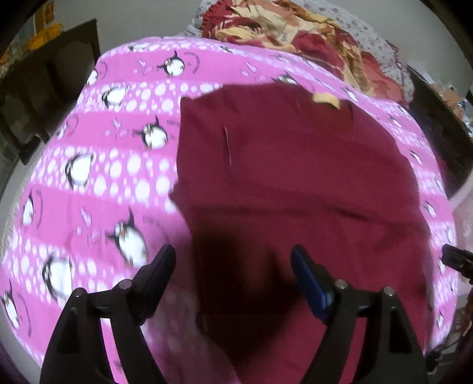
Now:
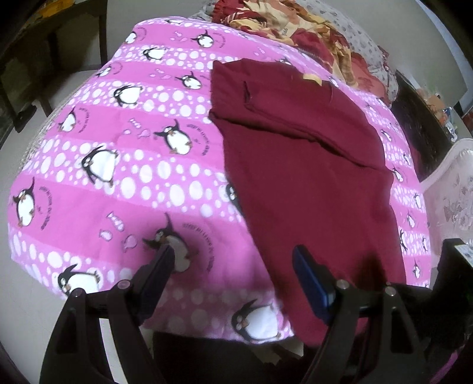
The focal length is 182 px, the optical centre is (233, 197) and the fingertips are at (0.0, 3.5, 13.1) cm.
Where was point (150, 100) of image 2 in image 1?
[101, 176]
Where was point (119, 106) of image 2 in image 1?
[70, 188]
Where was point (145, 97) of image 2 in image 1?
[96, 171]
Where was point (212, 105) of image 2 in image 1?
[178, 175]
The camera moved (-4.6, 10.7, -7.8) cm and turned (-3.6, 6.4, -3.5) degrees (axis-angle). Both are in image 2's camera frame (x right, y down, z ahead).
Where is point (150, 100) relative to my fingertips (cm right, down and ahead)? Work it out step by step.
Match in image 1: (101, 176)
Lens distortion: too large to triangulate
Depth ≈ 23.3 cm
Right of the camera ≈ -13.0 cm
Down from the camera ≈ -15.2 cm
From the fingertips = (right, down, depth) - fingertips = (-13.0, -15.2, 23.3) - (0.0, 3.5, 13.1) = (-13.0, -18.7, 10.2) cm
If I closed now, would that point be between the fingertips? no
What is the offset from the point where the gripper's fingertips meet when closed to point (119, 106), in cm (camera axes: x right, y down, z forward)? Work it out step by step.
Match in image 1: (70, 188)
Lens distortion: too large to triangulate
Depth ≈ 21.3 cm
Right of the camera ≈ -17.6 cm
Down from the camera ≈ -14.1 cm
From the fingertips = (right, down, depth) - fingertips = (-17.6, -14.1, 21.3) - (0.0, 3.5, 13.1) = (-17.6, -17.6, 8.2) cm
If I closed now, would that point be between the fingertips? no
